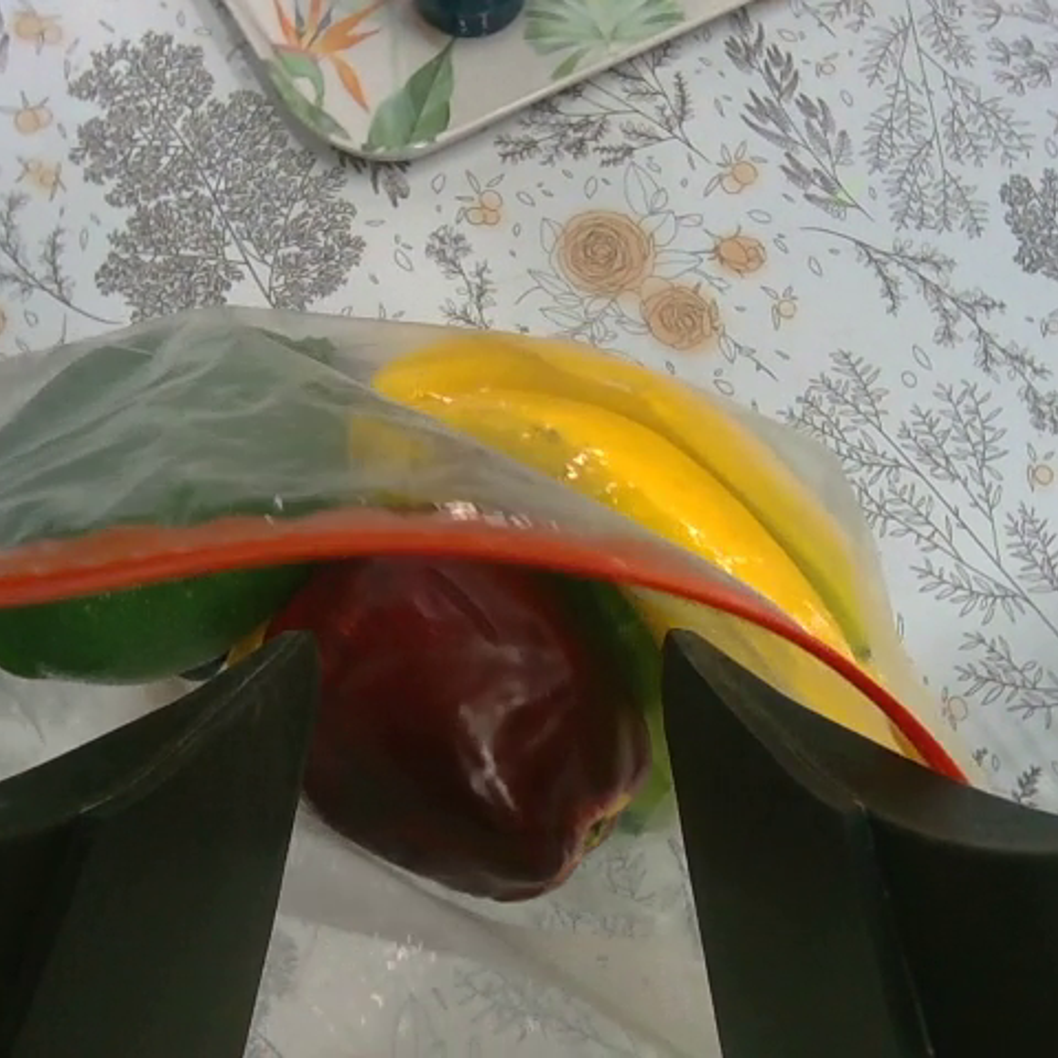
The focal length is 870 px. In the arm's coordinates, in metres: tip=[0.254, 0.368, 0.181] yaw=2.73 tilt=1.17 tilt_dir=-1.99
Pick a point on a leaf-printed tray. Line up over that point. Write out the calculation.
Leaf-printed tray: pixel (384, 87)
Where the gripper would land: (486, 661)
Offset right in the image ≈ -0.044 m
Offset up in the image ≈ 0.261 m
Image right, in the arm's axes = (cos(yaw), sin(yaw)) = (cos(2.73), sin(2.73)) = (-0.916, 0.400)
Image up, in the arm's axes = (-sin(yaw), cos(yaw)) = (-0.400, -0.916)
Move = offset right × image right + offset up × image up = -0.044 × (-0.916, 0.400) + 0.261 × (-0.400, -0.916) = (-0.064, -0.257) m
Target = tip + move = (0.254, 0.368) + (-0.064, -0.257) = (0.190, 0.111) m
Length of the move = √((-0.064)² + (-0.257)²) = 0.265 m
Already lined up (within 0.02 m)? 0.265 ≥ 0.02, so no
